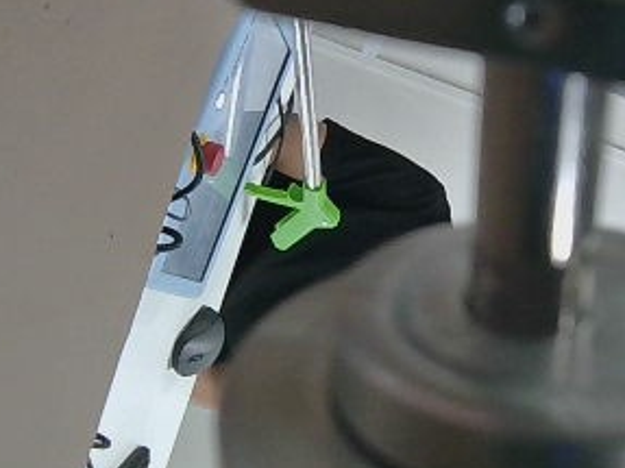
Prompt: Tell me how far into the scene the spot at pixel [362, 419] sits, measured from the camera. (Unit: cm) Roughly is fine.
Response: 14 cm

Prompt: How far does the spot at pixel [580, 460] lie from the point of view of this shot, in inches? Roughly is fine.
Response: 5 in

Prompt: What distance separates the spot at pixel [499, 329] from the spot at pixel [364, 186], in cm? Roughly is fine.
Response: 140 cm

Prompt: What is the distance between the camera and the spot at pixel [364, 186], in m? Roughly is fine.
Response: 1.54 m

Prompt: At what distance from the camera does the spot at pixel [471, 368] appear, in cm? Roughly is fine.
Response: 13 cm

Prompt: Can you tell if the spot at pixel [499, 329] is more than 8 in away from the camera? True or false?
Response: False

